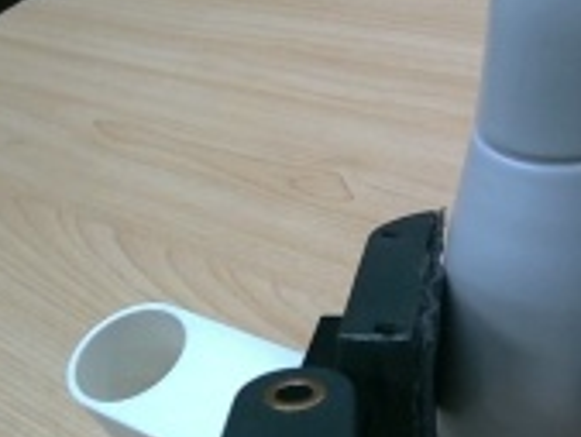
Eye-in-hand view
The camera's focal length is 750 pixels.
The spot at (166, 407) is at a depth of 127 mm.
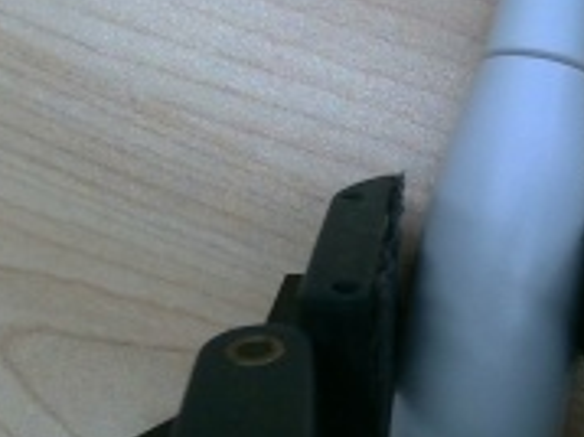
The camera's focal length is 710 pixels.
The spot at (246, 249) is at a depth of 117 mm.
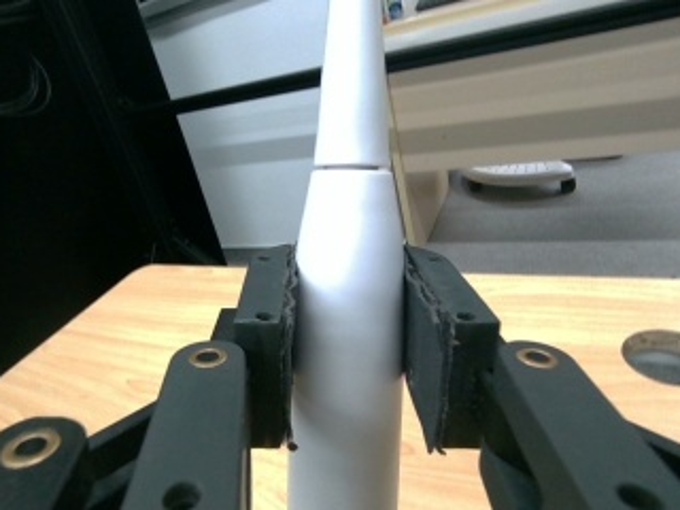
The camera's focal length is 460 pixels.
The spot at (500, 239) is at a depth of 1559 mm.
